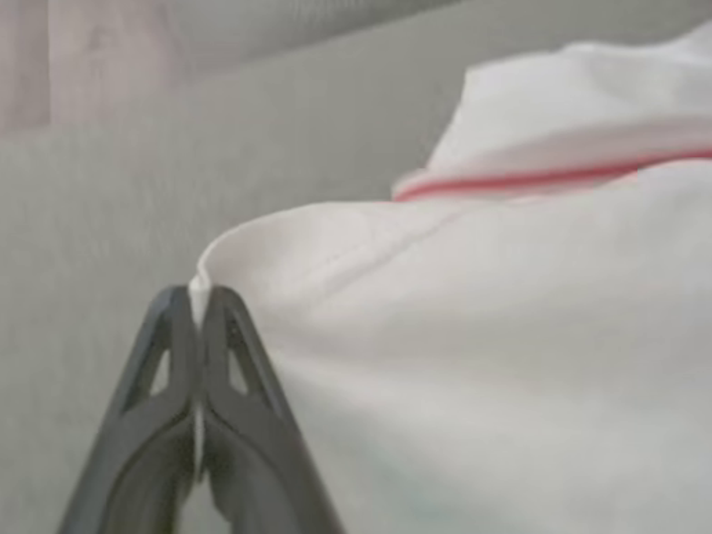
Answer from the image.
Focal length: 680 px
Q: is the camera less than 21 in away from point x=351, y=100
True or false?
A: true
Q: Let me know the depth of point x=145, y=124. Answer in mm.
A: about 307 mm
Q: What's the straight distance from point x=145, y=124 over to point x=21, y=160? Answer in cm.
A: about 6.3 cm
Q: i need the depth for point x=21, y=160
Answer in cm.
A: about 29.8 cm
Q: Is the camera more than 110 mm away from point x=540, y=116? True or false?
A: true
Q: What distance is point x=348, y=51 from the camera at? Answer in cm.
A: about 34.4 cm
